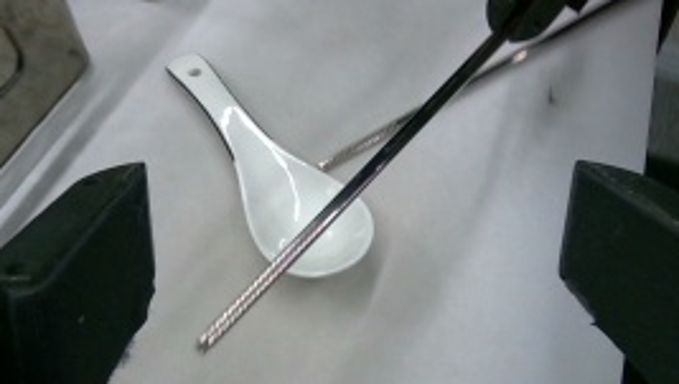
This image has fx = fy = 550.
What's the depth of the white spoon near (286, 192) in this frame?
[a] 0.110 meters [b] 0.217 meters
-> b
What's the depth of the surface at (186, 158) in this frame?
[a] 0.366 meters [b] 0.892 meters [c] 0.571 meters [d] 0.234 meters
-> d
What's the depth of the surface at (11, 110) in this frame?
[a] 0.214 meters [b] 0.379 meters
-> a
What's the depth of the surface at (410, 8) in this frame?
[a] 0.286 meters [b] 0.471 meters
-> a
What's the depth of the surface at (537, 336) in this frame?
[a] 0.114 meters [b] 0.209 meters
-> b
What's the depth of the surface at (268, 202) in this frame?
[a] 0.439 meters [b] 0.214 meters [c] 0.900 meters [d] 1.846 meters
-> b
